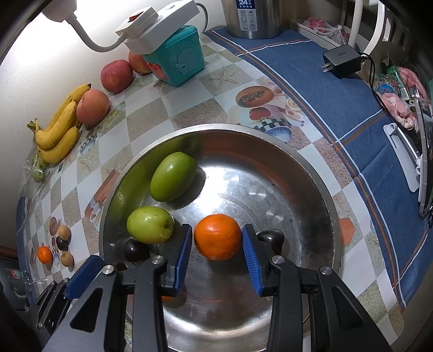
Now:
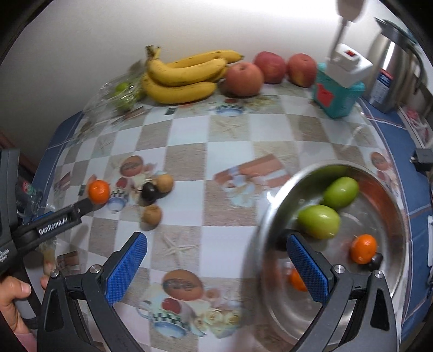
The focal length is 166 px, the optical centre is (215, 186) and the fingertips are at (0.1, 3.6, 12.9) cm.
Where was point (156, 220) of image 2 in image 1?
[69, 262]
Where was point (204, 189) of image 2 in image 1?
[83, 226]
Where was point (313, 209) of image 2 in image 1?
[132, 215]
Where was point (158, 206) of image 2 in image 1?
[67, 252]
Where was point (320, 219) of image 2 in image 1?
[137, 225]
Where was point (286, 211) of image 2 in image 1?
[123, 223]
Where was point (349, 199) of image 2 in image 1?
[178, 179]
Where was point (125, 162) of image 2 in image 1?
[50, 224]
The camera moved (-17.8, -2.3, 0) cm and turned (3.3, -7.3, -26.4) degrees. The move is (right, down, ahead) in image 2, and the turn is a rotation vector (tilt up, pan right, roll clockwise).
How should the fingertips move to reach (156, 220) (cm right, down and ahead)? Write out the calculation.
Match in image 1: (69, 262)
Lens distortion: too large to triangulate
Depth ≈ 19.5 cm
Right of the camera ≈ -7.4 cm
Down from the camera ≈ 4.3 cm
Offset = (right, down, depth) − fingertips = (-7.4, 4.3, 19.5) − (0.1, 3.6, 12.9) = (-7.5, 0.7, 6.6) cm
Between the fingers? no
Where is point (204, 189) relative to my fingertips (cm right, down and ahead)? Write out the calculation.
Match in image 1: (83, 226)
Lens distortion: too large to triangulate
Depth ≈ 21.8 cm
Right of the camera = (x − centre x) × depth / focal length = (204 − 215) × 21.8 / 166 = -1.4 cm
Down from the camera = (y − centre y) × depth / focal length = (189 − 186) × 21.8 / 166 = 0.4 cm
Offset = (right, down, depth) − fingertips = (-1.4, 0.4, 21.8) − (0.1, 3.6, 12.9) = (-1.5, -3.2, 8.9) cm
Between the fingers? no
